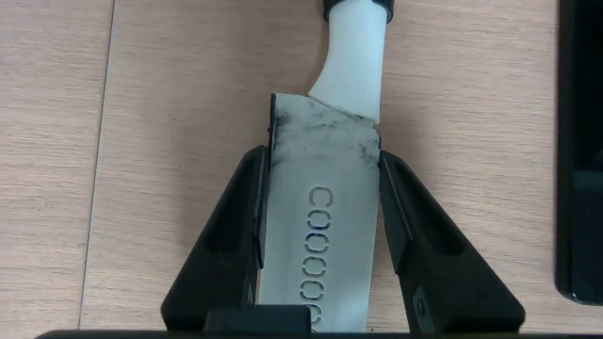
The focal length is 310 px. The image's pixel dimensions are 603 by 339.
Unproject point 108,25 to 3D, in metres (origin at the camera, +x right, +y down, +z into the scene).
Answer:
(-0.077, -0.057, 0.123)

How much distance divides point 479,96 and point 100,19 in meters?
0.156

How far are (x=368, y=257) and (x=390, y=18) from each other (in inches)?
3.65

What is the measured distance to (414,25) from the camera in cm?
12.4

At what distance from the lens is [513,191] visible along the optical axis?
0.123 metres

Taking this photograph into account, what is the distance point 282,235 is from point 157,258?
0.166ft

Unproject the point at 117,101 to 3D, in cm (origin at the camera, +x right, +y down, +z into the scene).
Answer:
(-7.2, -2.6, 12.1)

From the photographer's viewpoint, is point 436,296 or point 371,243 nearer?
point 436,296

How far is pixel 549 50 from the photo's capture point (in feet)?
0.412

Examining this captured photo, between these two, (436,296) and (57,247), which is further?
(57,247)

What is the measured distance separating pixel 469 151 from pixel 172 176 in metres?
0.119

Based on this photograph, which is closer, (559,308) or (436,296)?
(436,296)

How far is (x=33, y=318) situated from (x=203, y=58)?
0.392 ft

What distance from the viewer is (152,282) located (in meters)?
0.118

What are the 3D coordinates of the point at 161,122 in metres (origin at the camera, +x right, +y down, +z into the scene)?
(-0.055, -0.018, 0.121)

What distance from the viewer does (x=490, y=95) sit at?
0.407ft

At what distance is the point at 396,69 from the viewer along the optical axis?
0.123 metres

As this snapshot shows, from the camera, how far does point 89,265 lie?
0.118 meters

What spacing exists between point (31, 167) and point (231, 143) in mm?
78

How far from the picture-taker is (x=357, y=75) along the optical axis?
0.114 m

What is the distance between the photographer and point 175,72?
122mm
